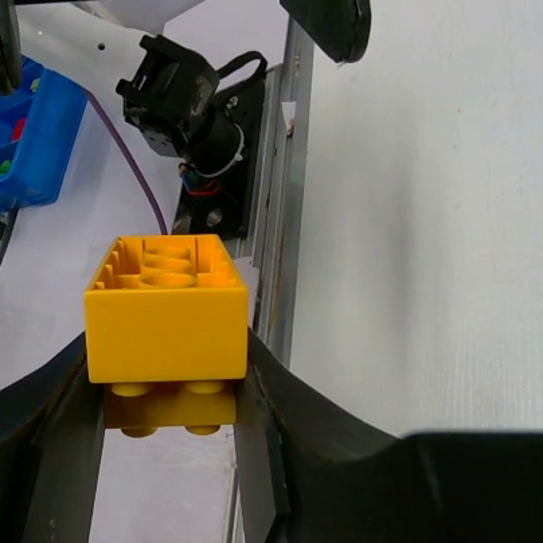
Operator: What width must the gripper clear to close on the yellow-orange lego?
Robot: 0.031 meters
Operator: how far is the yellow-orange lego at 164,295 from the blue bin at 49,102 in real life
Robot: 0.789 meters
Operator: Okay, the blue bin versus the yellow-orange lego: which one's closer to the camera?
Robot: the yellow-orange lego
